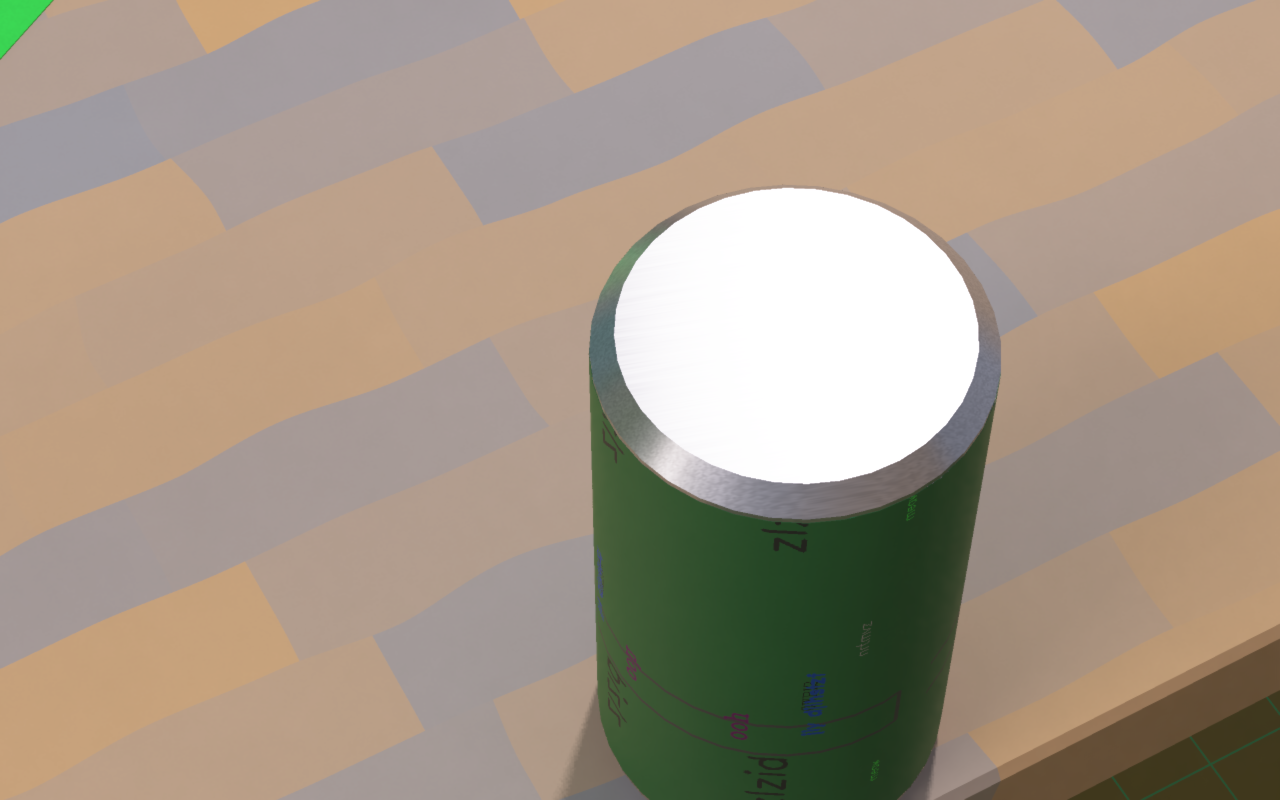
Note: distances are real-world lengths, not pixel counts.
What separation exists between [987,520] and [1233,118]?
0.12 m

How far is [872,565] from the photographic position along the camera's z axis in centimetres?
46.7

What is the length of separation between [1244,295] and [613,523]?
0.642ft

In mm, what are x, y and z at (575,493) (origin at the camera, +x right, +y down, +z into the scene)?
(-13, 19, 595)

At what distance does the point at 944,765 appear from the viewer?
560 millimetres

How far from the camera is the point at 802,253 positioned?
1.561 ft

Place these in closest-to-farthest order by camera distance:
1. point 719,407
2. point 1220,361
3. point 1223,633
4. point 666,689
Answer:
point 719,407 → point 666,689 → point 1223,633 → point 1220,361

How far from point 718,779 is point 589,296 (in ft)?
0.44

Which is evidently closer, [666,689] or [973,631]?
[666,689]

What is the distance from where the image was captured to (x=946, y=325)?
0.47 m

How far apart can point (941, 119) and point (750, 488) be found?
219 millimetres

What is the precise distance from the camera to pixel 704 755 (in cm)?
52.1

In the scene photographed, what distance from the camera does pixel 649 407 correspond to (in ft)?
1.50

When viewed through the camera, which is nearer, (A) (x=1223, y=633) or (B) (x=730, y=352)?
(B) (x=730, y=352)

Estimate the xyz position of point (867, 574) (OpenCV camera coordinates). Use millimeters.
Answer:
(36, 28, 469)

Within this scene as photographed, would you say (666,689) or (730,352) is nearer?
(730,352)

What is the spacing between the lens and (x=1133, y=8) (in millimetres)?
669

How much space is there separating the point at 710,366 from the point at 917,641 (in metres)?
0.07

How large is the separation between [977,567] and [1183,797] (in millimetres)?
948

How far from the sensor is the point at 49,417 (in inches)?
23.83

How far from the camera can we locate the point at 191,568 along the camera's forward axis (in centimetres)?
58.5

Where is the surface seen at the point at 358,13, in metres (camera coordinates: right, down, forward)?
(-0.064, -0.088, 0.669)

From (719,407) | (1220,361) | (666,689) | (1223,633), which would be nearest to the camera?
(719,407)
